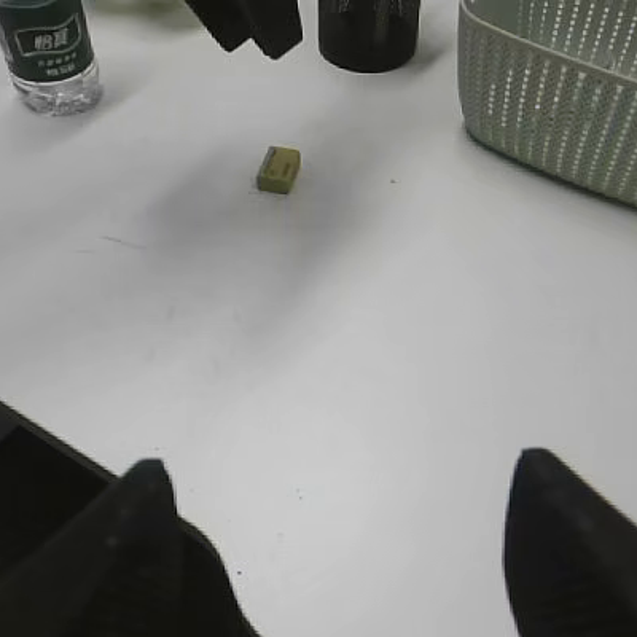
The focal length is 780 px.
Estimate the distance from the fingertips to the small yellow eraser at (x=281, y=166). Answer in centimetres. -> Roughly 41.3 centimetres.
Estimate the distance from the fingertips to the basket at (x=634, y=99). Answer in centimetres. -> Roughly 39.6 centimetres.
